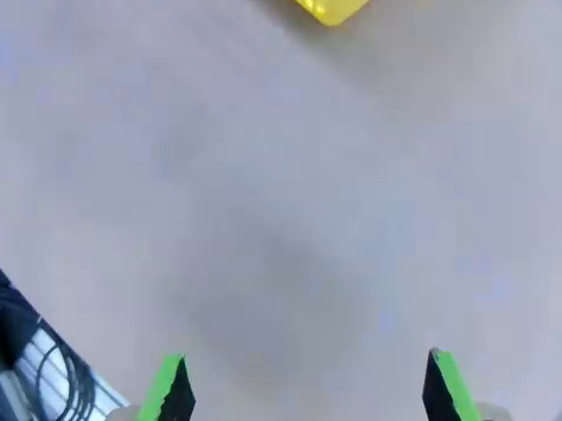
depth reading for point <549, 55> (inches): 14.1
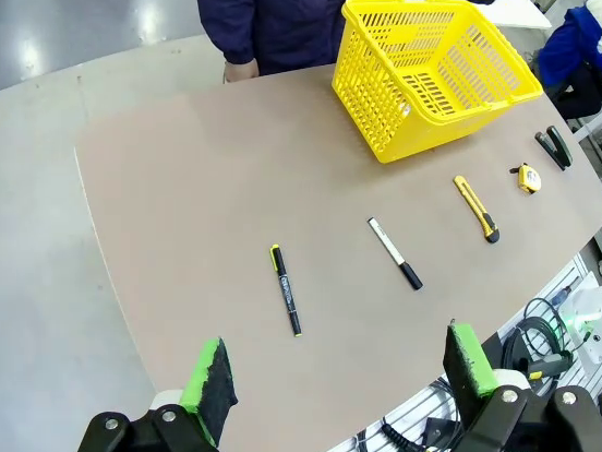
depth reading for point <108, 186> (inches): 21.1
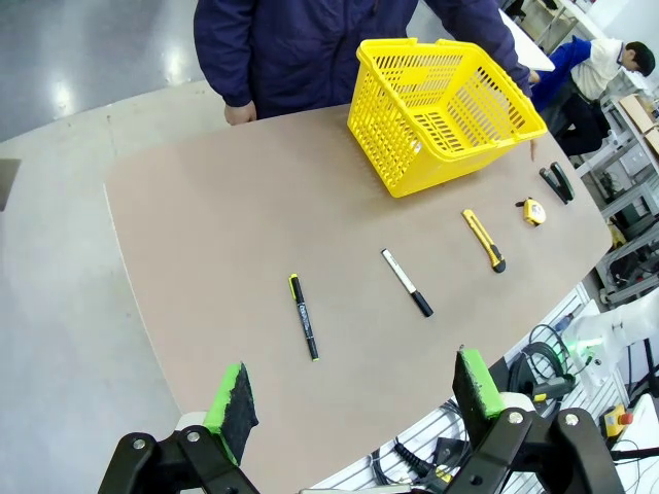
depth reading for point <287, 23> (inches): 23.3
